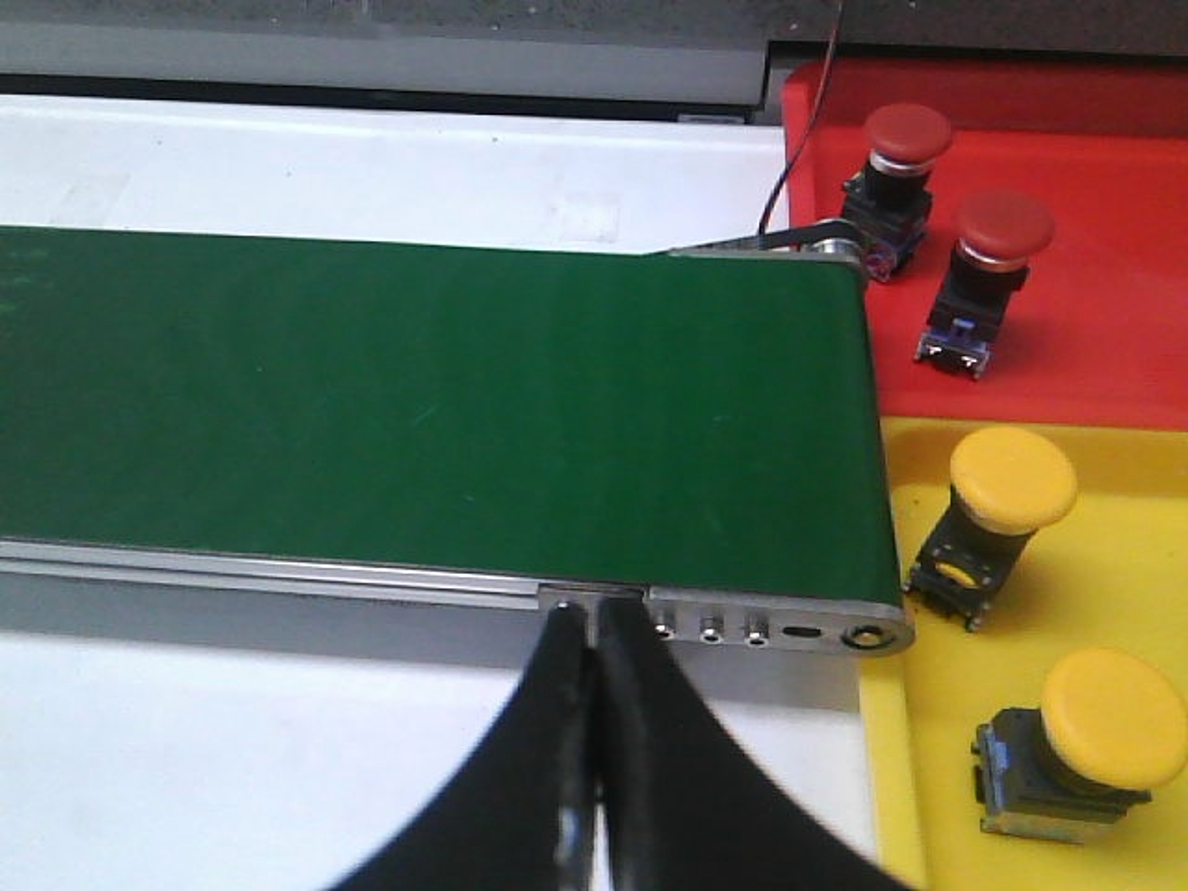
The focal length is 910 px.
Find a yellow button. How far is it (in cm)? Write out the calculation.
Position in the image: (1116, 715)
Endpoints: (1113, 650), (1113, 786)
Size in the image = 786 - 650 = 136 px
True size ≈ 3.6 cm
Depth = focal length × true size / size in the image = 910 × 3.6 / 136 = 24.1 cm
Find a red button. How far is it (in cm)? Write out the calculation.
Position in the image: (910, 134)
Endpoints: (867, 133), (951, 133)
Size in the image = 951 - 867 = 84 px
True size ≈ 3.5 cm
Depth = focal length × true size / size in the image = 910 × 3.5 / 84 = 37.9 cm
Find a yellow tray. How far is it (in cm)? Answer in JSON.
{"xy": [1099, 580], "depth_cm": 34.9}
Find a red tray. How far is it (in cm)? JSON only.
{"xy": [1090, 138], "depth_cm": 51.4}
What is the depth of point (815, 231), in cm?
37.6
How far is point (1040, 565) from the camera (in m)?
0.354
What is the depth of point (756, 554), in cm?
28.4
